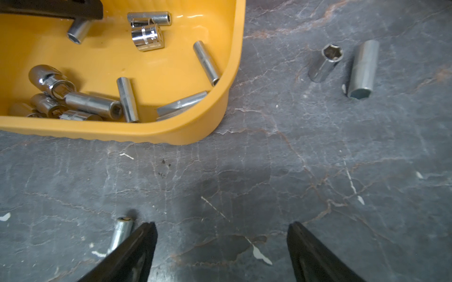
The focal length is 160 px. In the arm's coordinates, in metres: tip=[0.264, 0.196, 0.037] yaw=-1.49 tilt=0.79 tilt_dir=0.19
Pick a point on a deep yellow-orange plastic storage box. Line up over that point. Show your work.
Deep yellow-orange plastic storage box: pixel (165, 73)
Spot straight below the gripper: (226, 223)
Gap right in the image ≈ -0.061 m
Gap up in the image ≈ 0.128 m
Image right, in the arm's axes = (cos(yaw), sin(yaw)) = (cos(-1.49), sin(-1.49)) = (0.081, -0.997)
Image up, in the arm's axes = (-sin(yaw), cos(yaw)) = (0.997, 0.081)
Move = gap right · image right + gap up · image up = -0.061 · (0.081, -0.997) + 0.128 · (0.997, 0.081) = (0.123, 0.071) m
Target = tip + move = (0.264, 0.196) + (0.123, 0.071) = (0.387, 0.267) m
Distance to move = √(0.123² + 0.071²) = 0.142 m
Already lined up (within 0.02 m)? 0.142 ≥ 0.02, so no
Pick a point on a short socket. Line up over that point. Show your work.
Short socket: pixel (44, 103)
Spot straight below the gripper: (226, 223)
Gap right in the image ≈ -0.166 m
Gap up in the image ≈ 0.094 m
Image right, in the arm's axes = (cos(yaw), sin(yaw)) = (cos(-1.49), sin(-1.49)) = (0.081, -0.997)
Image up, in the arm's axes = (-sin(yaw), cos(yaw)) = (0.997, 0.081)
Move = gap right · image right + gap up · image up = -0.166 · (0.081, -0.997) + 0.094 · (0.997, 0.081) = (0.080, 0.173) m
Target = tip + move = (0.264, 0.196) + (0.080, 0.173) = (0.344, 0.369) m
Distance to move = √(0.080² + 0.173²) = 0.191 m
Already lined up (within 0.02 m)? 0.191 ≥ 0.02, so no
